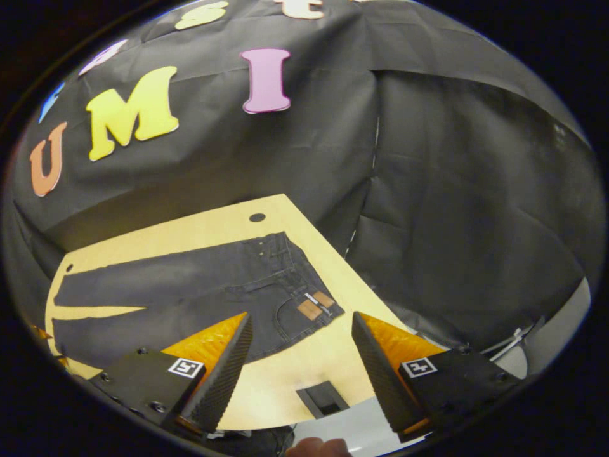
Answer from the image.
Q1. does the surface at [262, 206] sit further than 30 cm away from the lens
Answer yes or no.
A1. Yes.

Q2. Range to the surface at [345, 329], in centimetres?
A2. 30.2 cm.

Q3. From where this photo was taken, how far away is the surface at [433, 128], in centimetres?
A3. The camera is 53.3 cm from the surface at [433, 128].

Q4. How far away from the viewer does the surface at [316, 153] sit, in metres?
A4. Somewhere near 0.741 m.

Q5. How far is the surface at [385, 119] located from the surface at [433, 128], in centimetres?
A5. Around 21.0 cm.

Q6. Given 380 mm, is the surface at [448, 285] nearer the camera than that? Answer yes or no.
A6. No.

